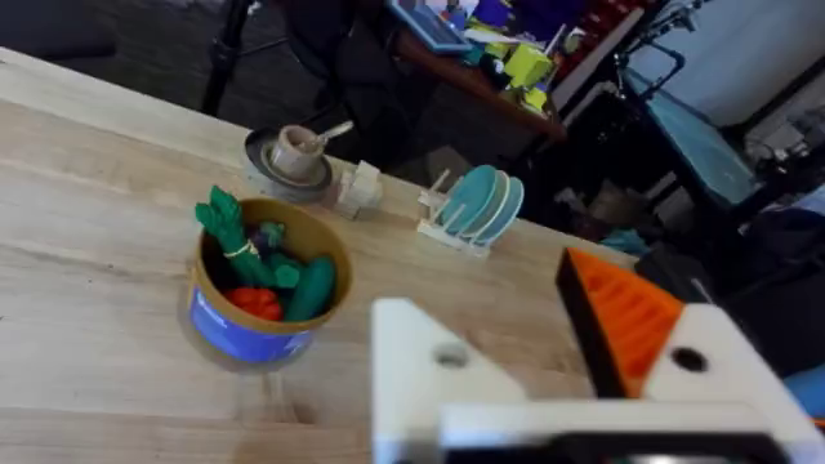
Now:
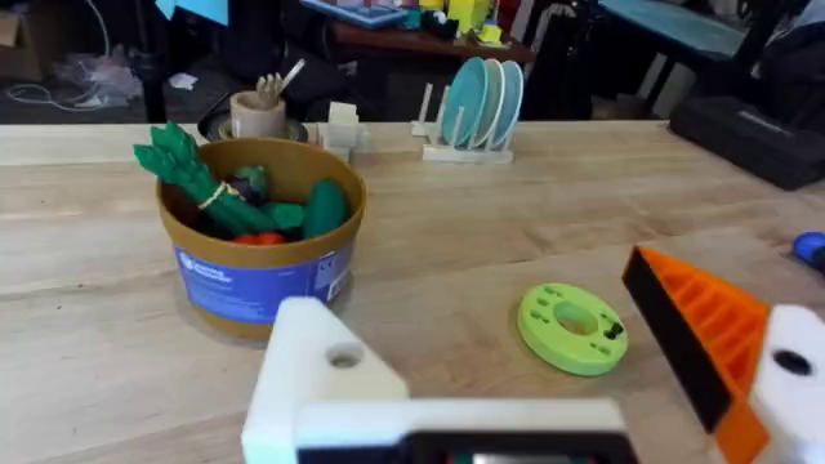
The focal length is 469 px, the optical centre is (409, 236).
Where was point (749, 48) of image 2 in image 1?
[747, 207]
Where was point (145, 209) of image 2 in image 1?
[178, 206]
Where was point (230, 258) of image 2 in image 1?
[232, 315]
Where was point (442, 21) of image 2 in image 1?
[499, 70]
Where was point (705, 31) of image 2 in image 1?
[724, 167]
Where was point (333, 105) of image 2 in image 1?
[362, 164]
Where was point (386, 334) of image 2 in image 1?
[323, 388]
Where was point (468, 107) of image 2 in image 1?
[470, 205]
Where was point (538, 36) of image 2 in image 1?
[580, 106]
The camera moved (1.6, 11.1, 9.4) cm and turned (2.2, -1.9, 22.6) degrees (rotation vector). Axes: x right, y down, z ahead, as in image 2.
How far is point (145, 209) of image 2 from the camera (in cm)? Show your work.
In image 1: (178, 206)
Lens distortion: small
Corrected for the turn = (178, 206) rotated by (-2.2, 1.9, -22.6) degrees = (206, 311)
Disparity in y = 311 - 209 = 102 px
Pixels from centre = 311 - 236 = 75 px
Depth = (focal length · move down - pixels from centre · move ahead) / disparity = (469 · 11.1 - 75 · 9.4) / 102 = (5205.9 - 705) / 102 = 4500.9 / 102 = 44.1 cm
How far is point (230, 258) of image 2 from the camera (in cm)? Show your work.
In image 1: (232, 315)
Lens distortion: small
Corrected for the turn = (232, 315) rotated by (-2.2, 1.9, -22.6) degrees = (295, 391)
Disparity in y = 391 - 258 = 133 px
Pixels from centre = 391 - 236 = 155 px
Depth = (focal length · move down - pixels from centre · move ahead) / disparity = (469 · 11.1 - 155 · 9.4) / 133 = (5205.9 - 1457) / 133 = 3748.9 / 133 = 28.2 cm
